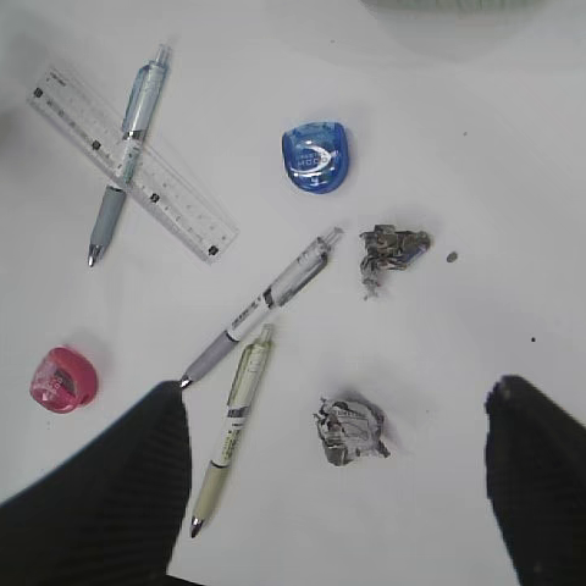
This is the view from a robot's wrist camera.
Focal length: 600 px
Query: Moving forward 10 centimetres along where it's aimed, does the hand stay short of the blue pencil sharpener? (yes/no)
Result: yes
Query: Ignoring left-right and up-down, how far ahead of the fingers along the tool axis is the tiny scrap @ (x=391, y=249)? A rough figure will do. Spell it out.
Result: twenty-one centimetres
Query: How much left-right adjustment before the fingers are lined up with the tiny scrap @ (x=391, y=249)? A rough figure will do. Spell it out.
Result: right by four centimetres
